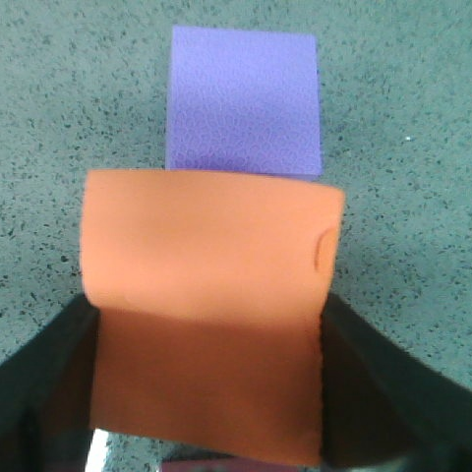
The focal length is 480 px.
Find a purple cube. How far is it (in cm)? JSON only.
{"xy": [243, 93], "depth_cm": 19.3}
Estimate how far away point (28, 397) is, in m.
0.07
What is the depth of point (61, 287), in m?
0.23
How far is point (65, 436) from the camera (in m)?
0.09
